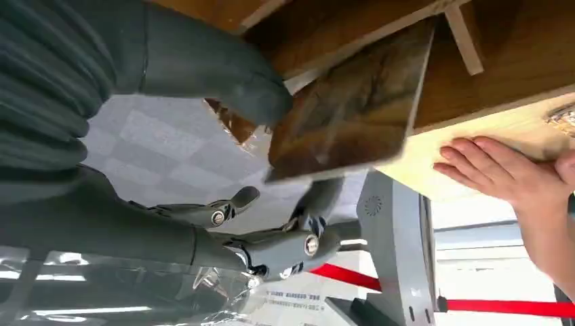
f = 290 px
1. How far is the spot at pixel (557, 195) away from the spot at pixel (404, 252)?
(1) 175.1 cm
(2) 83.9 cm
2
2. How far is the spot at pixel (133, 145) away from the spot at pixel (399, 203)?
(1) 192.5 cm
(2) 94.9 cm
1
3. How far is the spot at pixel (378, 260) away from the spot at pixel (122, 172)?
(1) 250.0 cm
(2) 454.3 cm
1
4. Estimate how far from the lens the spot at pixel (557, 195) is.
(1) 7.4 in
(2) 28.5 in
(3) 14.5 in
3
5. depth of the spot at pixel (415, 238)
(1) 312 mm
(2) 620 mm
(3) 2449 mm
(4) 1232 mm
4
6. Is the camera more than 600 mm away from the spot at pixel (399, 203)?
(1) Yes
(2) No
1
